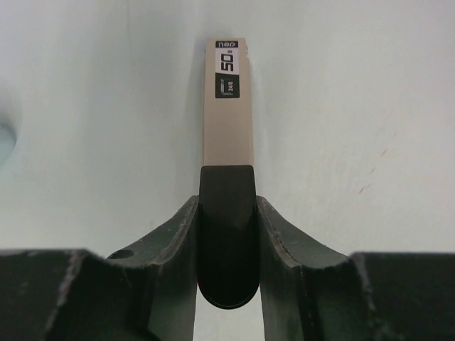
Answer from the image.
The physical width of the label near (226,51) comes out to 1.4 centimetres.
